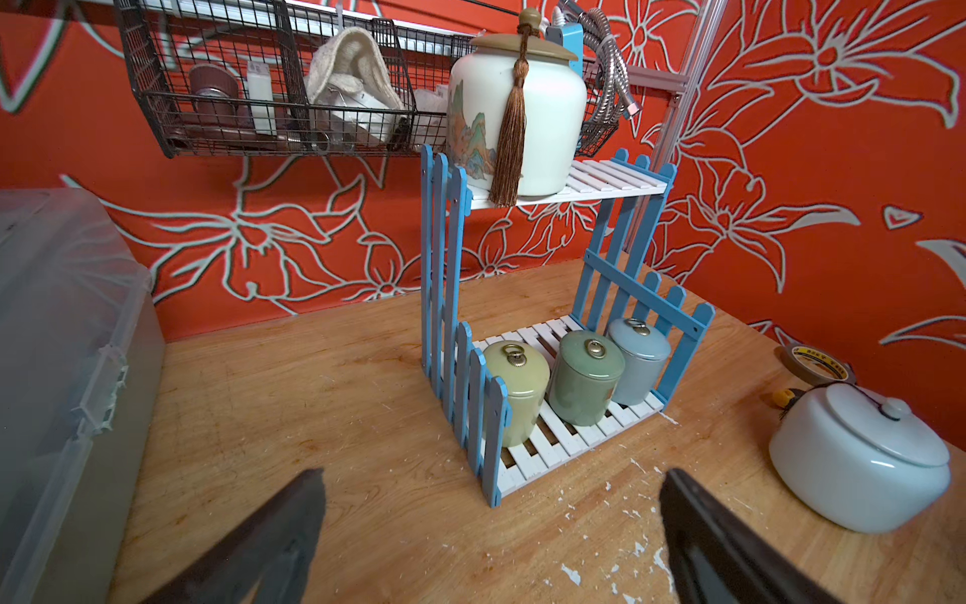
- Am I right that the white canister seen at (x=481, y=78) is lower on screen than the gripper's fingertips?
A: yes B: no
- B: no
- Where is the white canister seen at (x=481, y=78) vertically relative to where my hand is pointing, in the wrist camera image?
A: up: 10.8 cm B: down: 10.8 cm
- A: up: 10.8 cm
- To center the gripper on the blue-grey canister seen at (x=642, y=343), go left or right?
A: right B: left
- A: right
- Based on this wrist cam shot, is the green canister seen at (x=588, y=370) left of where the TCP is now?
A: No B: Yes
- A: No
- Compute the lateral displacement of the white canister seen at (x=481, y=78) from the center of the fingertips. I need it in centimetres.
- left: 0.6 cm
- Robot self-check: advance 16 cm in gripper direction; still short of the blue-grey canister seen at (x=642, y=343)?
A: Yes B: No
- A: Yes
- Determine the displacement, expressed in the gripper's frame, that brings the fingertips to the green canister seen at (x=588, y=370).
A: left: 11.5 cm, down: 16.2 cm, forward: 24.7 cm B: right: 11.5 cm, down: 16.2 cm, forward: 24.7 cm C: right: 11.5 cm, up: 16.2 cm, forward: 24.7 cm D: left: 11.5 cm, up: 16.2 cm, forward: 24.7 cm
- B: right: 11.5 cm, down: 16.2 cm, forward: 24.7 cm
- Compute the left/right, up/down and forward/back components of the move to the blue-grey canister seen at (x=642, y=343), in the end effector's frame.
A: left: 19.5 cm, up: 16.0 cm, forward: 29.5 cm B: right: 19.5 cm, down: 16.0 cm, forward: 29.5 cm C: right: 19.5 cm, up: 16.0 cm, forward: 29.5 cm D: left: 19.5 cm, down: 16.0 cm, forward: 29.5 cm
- B: right: 19.5 cm, down: 16.0 cm, forward: 29.5 cm
